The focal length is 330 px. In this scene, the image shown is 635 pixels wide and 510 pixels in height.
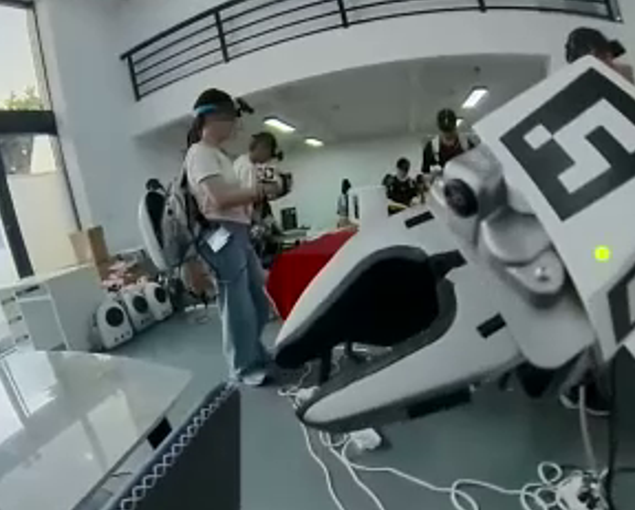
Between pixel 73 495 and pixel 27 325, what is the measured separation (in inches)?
122.14

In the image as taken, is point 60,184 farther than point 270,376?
Yes

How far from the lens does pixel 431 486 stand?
1057mm

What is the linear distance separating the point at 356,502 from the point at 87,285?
107.75 inches

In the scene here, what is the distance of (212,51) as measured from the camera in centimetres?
428.5

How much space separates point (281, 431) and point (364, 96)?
5081 mm

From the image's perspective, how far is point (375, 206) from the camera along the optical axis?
184.8cm

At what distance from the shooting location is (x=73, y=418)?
0.359 meters

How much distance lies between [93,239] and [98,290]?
1.104 meters

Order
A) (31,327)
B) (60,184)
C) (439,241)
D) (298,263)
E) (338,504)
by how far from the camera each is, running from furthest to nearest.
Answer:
(60,184), (31,327), (298,263), (338,504), (439,241)

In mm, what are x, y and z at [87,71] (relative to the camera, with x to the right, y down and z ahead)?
(-2840, -2741, 3828)

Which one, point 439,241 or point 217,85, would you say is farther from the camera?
point 217,85

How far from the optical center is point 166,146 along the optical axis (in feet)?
17.262

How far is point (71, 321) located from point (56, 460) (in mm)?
2642

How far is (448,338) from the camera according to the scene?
135 millimetres

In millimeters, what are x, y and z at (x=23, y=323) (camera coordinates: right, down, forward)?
(-2728, 489, 2301)

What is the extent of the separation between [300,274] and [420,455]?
897 mm

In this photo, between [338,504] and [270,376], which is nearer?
[338,504]

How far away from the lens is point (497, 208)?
0.141 metres

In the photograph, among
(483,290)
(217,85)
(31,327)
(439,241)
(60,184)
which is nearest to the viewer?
(483,290)

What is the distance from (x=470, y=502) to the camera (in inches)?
38.55

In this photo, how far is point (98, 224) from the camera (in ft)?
12.201

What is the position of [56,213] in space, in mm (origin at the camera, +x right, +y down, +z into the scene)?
(-3152, -736, 3440)
